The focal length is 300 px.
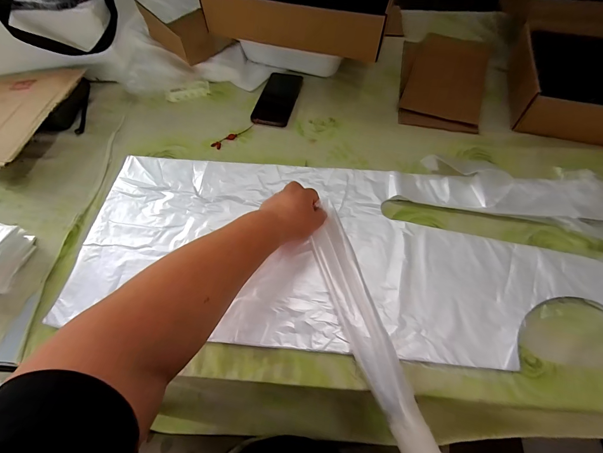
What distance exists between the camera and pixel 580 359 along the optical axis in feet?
1.21

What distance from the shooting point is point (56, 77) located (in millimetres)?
595

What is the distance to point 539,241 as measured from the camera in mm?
462

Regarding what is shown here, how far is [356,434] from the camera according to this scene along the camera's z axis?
44.8 centimetres

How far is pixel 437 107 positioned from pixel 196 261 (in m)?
0.58

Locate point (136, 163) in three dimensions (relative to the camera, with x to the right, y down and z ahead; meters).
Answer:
(-0.310, -0.118, 0.553)

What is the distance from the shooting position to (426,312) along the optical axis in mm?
405

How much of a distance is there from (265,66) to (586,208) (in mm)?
666

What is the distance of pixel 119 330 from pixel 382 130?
0.55m

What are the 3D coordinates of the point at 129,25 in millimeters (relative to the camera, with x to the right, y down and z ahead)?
(-361, -424, 620)

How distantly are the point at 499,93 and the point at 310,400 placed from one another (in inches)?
28.83

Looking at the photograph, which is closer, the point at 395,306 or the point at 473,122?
the point at 395,306

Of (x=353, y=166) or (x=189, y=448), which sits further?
(x=353, y=166)

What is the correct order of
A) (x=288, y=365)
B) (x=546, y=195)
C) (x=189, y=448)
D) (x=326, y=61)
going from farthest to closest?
(x=326, y=61), (x=546, y=195), (x=189, y=448), (x=288, y=365)

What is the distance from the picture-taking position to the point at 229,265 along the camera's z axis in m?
0.29

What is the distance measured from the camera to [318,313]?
41.0 cm

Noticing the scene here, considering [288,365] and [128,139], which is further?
[128,139]

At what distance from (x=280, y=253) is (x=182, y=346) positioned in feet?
0.74

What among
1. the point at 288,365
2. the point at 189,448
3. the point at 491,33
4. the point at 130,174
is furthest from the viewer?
the point at 491,33

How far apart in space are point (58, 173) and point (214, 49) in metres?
0.42

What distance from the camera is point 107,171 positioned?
0.55m

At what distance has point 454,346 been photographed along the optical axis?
1.255 feet

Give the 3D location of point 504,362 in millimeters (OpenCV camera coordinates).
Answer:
(253, 169, 368)
